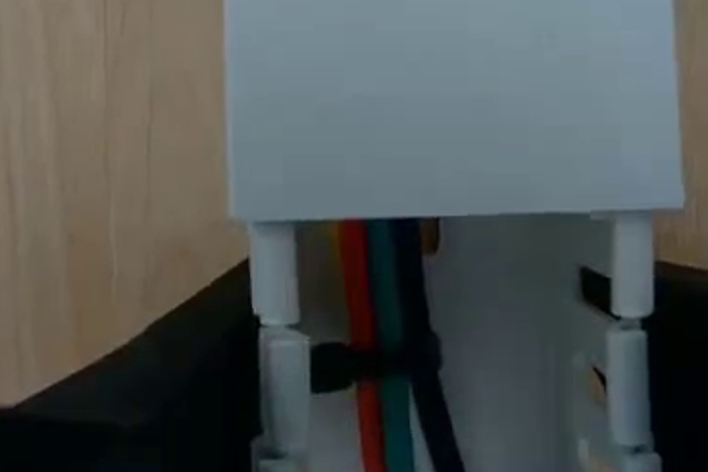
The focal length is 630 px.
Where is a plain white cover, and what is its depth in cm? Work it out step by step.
Position in the image: (449, 16)
Opposite edges: (227, 18), (670, 6)
Apparent size = sqrt((670 - 227)^2 + (18 - 6)^2) = 443 px
Actual size: about 4.8 cm
Depth = focal length * actual size / apparent size = 630 * 4.8 / 443 = 6.8 cm
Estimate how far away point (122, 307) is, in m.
0.118
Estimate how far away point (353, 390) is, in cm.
11.3
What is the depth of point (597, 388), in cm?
8.9
